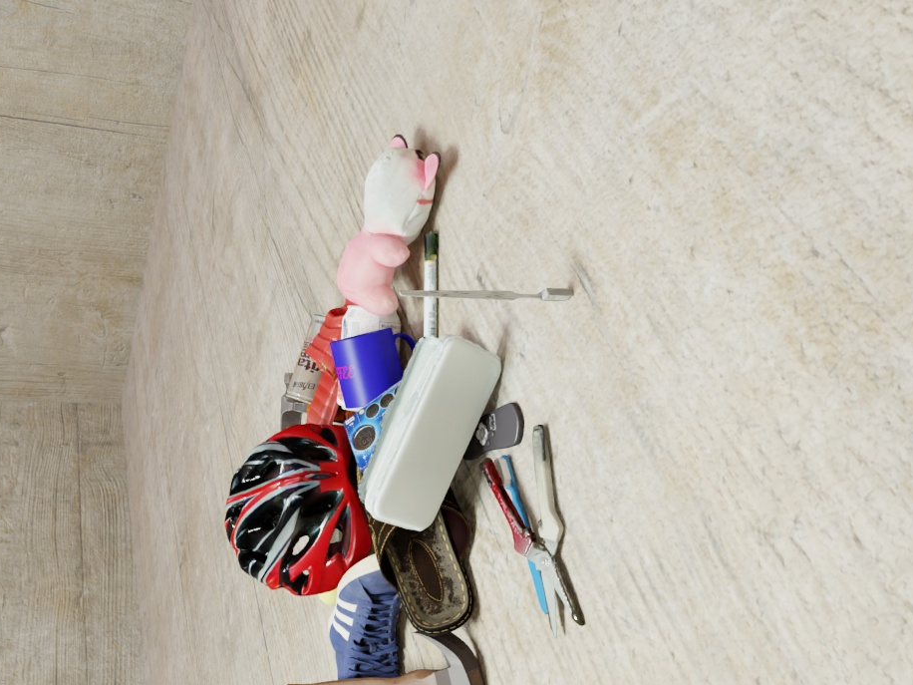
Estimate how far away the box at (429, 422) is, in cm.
99.3
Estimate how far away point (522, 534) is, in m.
0.872
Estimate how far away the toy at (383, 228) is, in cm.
114.5
